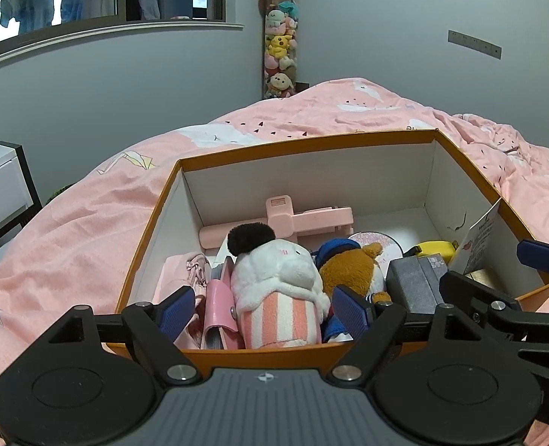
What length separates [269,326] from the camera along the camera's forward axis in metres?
0.174

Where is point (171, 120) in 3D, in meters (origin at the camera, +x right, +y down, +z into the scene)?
(-0.607, -0.610, 1.511)

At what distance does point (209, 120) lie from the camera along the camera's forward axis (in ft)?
5.941

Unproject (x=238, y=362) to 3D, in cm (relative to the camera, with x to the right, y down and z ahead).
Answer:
(-1.7, 6.9, 12.6)

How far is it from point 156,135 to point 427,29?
2.013 m

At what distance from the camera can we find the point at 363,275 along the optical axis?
0.684 feet

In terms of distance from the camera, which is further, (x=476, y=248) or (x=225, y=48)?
(x=225, y=48)

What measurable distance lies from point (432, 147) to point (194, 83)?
1.650 metres

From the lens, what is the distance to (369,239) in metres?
0.305

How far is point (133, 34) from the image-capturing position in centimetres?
105.2

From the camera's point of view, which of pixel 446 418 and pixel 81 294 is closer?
pixel 446 418

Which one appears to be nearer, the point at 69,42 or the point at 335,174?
the point at 335,174

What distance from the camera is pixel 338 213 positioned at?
0.301 metres

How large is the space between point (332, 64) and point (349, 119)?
64.73 inches

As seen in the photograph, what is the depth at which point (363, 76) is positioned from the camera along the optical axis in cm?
192.1

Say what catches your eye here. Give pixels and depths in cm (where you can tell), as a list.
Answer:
- white plush toy [283,273]: 20.0 cm
- orange box [301,139]
- bed [75,235]: 26.4 cm

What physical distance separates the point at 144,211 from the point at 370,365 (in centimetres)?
30.5

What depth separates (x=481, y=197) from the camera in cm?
20.7
